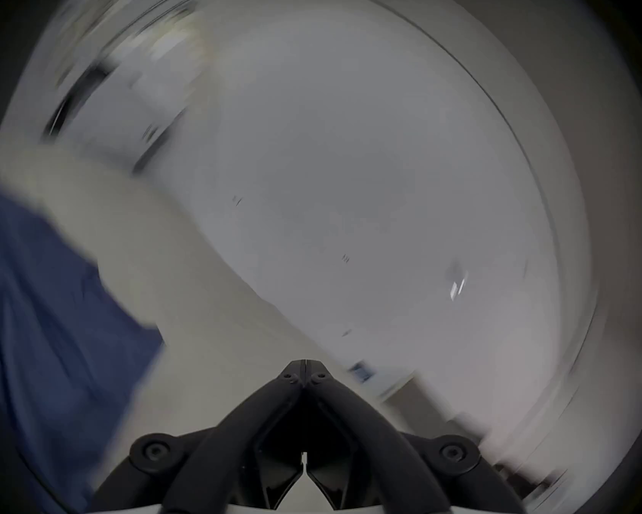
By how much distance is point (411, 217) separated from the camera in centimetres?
123.6

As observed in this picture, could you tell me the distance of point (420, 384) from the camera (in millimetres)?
1154

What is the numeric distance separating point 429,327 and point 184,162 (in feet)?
6.12

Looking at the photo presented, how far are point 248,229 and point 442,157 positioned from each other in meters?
1.33

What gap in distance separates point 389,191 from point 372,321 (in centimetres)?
77.7

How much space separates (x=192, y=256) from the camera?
0.69 meters

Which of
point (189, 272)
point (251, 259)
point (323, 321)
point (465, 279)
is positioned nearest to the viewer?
point (189, 272)

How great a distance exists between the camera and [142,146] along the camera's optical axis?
0.77m

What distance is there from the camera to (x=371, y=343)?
1269mm

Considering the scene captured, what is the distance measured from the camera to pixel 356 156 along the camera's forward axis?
1147 millimetres

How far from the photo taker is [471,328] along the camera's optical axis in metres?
1.42

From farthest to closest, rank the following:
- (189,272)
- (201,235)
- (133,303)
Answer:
(201,235)
(189,272)
(133,303)

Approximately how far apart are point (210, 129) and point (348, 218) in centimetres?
95.1

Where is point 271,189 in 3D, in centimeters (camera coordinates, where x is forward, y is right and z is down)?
(109.1, -25.6, -35.6)

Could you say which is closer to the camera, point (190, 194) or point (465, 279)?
point (190, 194)

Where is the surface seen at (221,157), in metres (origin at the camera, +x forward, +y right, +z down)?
(1.030, -0.535, -0.555)

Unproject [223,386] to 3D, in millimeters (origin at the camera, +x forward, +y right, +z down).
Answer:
(344, -187, 253)

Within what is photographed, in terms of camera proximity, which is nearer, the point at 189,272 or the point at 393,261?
the point at 189,272

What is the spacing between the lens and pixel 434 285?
1313 mm

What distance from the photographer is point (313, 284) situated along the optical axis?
3.838 ft

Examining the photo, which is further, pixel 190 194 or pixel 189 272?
pixel 190 194

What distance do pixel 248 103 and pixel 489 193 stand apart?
1808 mm

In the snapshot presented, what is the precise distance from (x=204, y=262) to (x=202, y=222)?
1.298 feet
